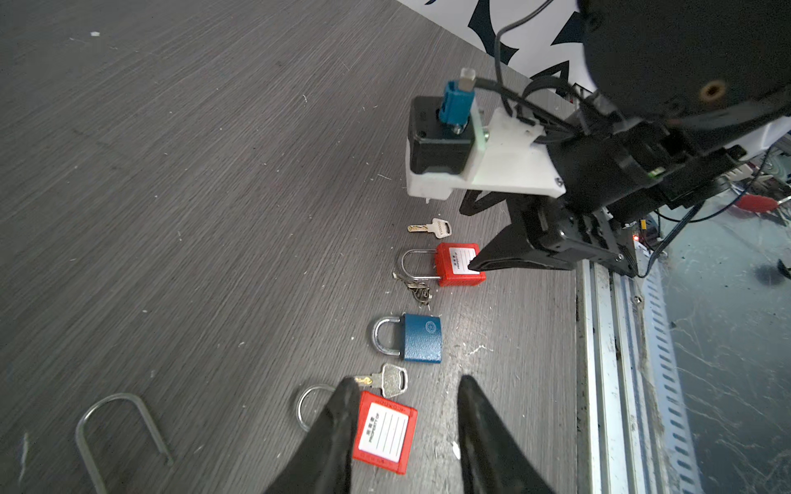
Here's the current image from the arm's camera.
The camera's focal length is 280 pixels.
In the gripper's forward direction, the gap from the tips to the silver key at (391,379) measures 9.5 cm.
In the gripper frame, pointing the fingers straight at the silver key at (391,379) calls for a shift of 1.0 cm to the left and 11.6 cm down.
